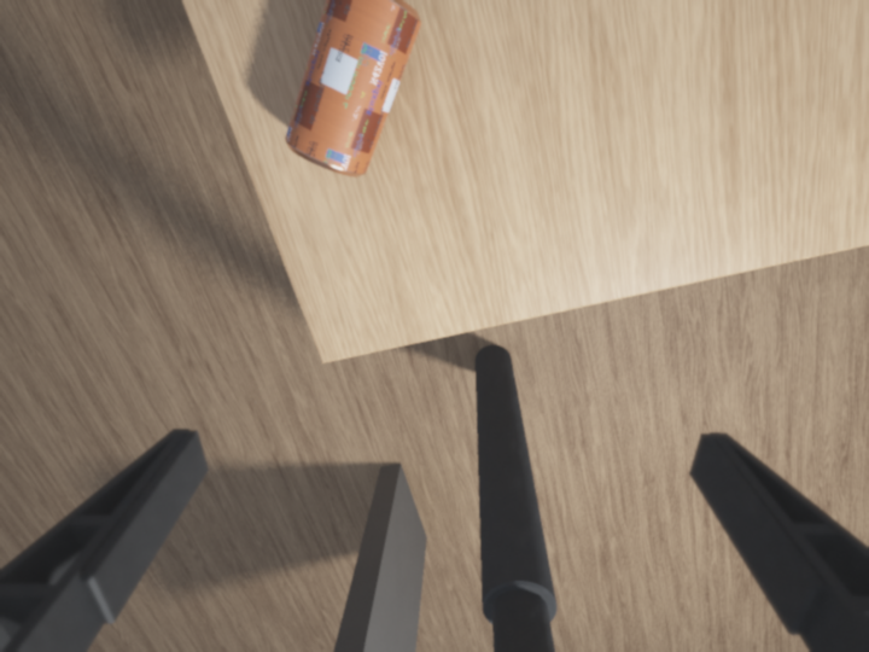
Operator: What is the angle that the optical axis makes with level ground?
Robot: 67 deg
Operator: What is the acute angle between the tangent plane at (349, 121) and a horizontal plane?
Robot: 26 deg
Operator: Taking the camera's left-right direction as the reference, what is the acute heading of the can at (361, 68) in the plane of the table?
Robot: 66 deg
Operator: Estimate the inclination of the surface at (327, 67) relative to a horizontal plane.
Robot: 20 deg
